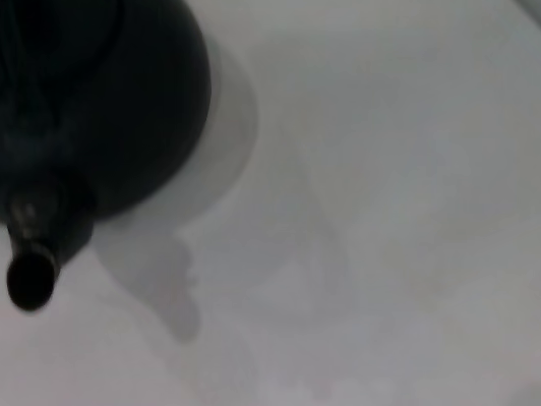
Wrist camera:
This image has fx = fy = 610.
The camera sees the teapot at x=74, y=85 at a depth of 23.3 centimetres.
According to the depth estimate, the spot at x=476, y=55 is 32.7 centimetres from the camera.
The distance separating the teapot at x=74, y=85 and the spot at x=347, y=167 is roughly 13.3 centimetres.
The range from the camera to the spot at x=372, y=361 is 26.3 centimetres.
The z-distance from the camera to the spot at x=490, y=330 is 26.9 centimetres.
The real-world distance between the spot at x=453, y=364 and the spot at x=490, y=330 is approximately 2.4 centimetres.
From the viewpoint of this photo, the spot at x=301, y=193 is 29.5 centimetres away.
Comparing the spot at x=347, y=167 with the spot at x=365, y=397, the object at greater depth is the spot at x=347, y=167.
